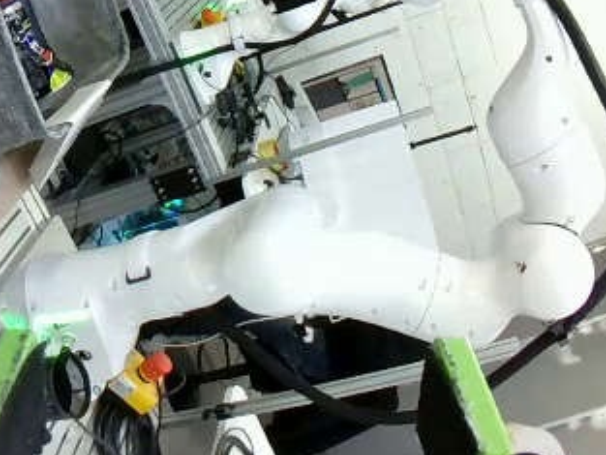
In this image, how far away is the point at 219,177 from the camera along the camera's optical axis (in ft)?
6.374

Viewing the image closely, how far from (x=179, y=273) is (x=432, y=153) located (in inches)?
114.44

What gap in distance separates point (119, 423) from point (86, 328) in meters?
0.220

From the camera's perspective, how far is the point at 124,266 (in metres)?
0.866

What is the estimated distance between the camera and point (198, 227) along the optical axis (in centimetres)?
87.9

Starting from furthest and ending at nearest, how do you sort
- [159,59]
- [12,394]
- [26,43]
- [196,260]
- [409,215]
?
[409,215] → [159,59] → [196,260] → [26,43] → [12,394]

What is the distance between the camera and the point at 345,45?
323.4cm

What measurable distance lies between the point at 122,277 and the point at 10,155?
0.226 metres

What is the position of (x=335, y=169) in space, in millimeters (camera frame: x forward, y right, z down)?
(1975, 95, -162)

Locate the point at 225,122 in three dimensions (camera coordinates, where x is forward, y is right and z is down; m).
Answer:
(2.163, -0.238, -0.326)

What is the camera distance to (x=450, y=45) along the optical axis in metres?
3.323

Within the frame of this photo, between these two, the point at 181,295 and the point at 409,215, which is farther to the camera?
the point at 409,215

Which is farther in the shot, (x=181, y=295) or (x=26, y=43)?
(x=181, y=295)

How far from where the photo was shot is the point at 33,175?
2.422 feet

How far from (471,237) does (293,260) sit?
3.142m

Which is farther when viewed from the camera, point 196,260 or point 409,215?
point 409,215

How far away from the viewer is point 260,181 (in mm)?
1870

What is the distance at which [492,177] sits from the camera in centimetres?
363.1

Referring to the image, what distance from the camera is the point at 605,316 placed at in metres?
3.360

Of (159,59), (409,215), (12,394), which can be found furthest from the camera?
(409,215)

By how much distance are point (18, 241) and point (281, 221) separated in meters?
0.369

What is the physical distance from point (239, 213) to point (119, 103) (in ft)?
3.449

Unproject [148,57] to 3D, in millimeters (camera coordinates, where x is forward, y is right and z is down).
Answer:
(1776, -402, -448)
